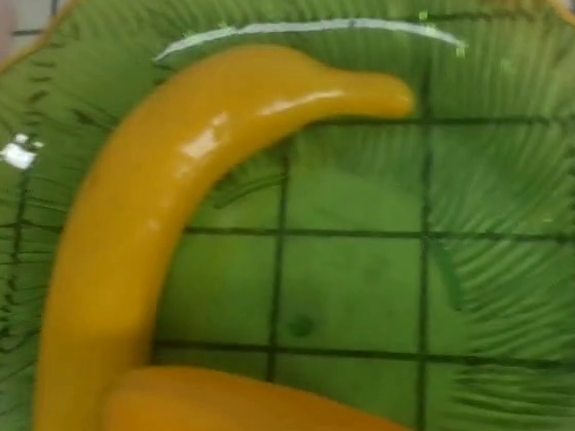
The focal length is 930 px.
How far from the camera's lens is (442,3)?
0.984 ft

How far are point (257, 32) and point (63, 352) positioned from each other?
12.5 cm

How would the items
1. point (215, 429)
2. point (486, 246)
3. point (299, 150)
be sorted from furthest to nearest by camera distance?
point (299, 150)
point (486, 246)
point (215, 429)

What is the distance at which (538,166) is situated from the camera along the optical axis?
29.2 centimetres

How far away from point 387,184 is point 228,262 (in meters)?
0.06

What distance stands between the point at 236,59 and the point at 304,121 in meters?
0.03

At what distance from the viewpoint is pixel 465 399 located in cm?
27.7

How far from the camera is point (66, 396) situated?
0.27 meters

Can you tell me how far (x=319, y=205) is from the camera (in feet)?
1.02

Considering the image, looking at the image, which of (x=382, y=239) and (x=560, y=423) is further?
(x=382, y=239)

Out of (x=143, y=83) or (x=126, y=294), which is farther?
(x=143, y=83)

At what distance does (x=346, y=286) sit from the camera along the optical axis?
0.980 ft

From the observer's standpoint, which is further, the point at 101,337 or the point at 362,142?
the point at 362,142

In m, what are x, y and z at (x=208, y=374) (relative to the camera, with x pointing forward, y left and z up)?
(0.243, 0.021, -0.042)

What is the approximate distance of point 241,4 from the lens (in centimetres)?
31.7

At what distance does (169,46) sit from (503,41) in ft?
0.36

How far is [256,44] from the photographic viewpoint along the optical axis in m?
0.31

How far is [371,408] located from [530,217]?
0.08m

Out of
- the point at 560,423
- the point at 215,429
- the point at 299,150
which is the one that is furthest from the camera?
the point at 299,150

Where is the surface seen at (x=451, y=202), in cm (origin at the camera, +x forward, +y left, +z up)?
(30.0, -5.2, 0.4)

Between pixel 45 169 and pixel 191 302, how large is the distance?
0.07 meters

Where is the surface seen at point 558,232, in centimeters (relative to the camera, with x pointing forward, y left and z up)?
(28.6, -8.3, -0.5)

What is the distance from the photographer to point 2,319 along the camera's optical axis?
0.32m
